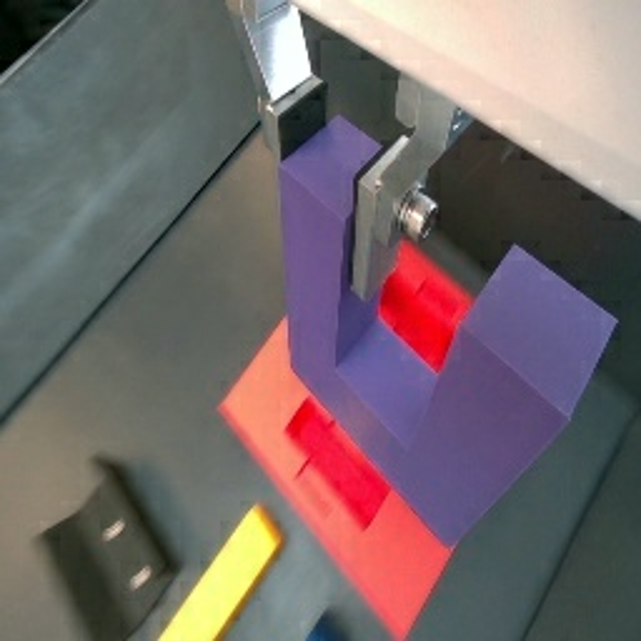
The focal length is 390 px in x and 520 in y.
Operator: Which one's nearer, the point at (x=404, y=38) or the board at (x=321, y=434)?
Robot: the point at (x=404, y=38)
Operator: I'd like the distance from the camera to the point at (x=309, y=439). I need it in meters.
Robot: approx. 0.412 meters
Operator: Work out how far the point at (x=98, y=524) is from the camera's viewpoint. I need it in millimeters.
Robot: approx. 423 millimeters
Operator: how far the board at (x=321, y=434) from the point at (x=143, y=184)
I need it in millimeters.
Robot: approx. 343 millimeters
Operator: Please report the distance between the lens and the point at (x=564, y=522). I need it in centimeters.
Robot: approx. 37.9 centimeters
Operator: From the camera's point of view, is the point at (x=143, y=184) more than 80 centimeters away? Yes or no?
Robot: no
